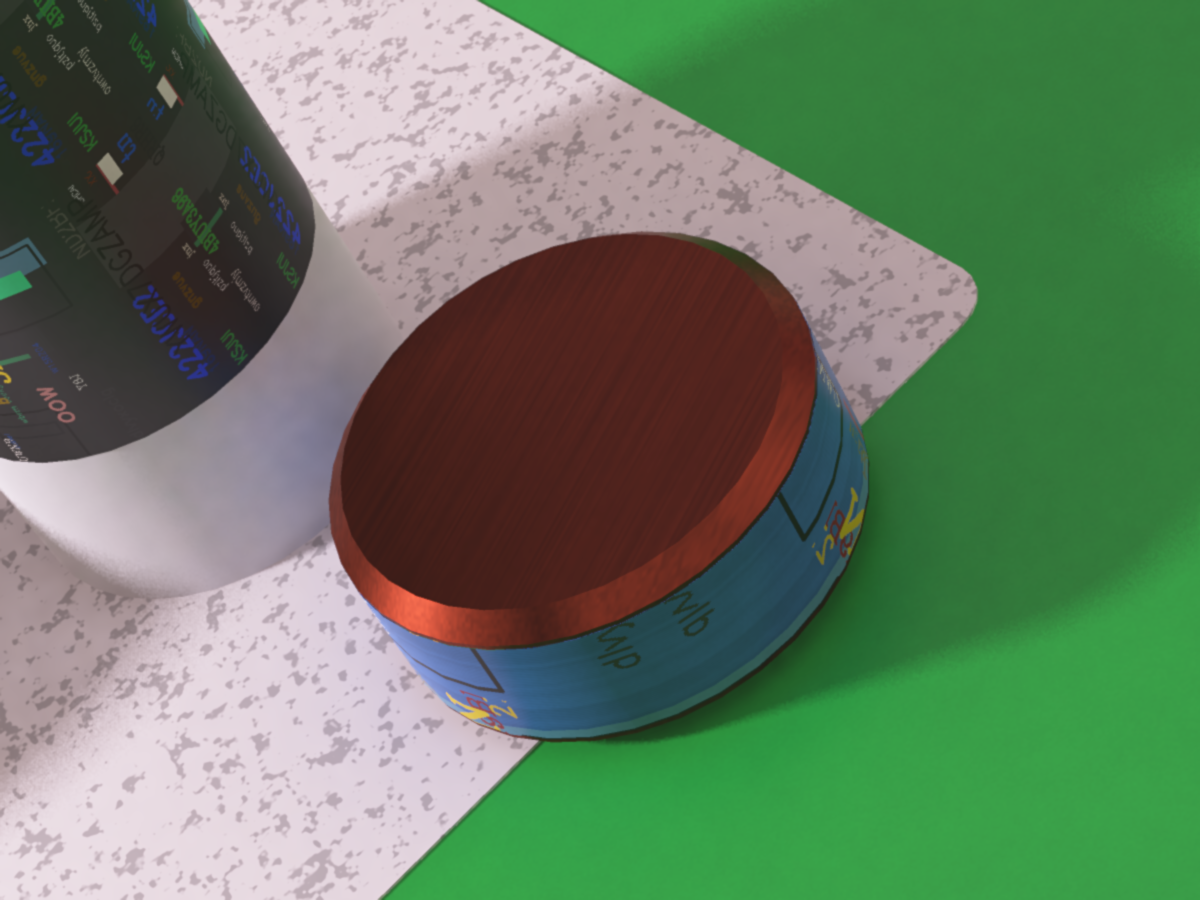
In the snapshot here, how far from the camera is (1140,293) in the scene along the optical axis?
57.6 centimetres

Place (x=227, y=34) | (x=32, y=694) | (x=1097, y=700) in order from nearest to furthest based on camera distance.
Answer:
1. (x=1097, y=700)
2. (x=32, y=694)
3. (x=227, y=34)

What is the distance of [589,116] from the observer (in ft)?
2.155

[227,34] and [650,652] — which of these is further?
[227,34]

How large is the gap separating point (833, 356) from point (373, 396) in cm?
7.9

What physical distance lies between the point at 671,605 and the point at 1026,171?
120 millimetres

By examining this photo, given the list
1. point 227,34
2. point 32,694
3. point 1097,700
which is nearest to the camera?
point 1097,700

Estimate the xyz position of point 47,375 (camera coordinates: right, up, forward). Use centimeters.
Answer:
(-9.1, 1.2, 57.3)

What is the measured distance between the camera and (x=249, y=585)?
0.613 m

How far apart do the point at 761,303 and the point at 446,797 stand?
3.74 inches

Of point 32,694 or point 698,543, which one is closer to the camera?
point 698,543

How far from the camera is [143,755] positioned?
0.596 m

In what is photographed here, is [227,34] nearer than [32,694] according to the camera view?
No

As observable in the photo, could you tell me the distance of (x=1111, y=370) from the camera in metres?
0.568

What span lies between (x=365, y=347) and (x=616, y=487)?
0.283ft

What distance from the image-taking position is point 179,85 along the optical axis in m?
0.563

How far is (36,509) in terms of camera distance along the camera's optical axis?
609mm

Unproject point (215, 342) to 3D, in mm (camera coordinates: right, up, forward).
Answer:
(-64, 18, 581)

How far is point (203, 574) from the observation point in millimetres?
612

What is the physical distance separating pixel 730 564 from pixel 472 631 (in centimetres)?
4.2

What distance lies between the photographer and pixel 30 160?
0.544 meters

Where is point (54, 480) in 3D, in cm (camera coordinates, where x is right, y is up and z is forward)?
(-9.4, -0.5, 59.6)

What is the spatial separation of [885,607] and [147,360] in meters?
0.129
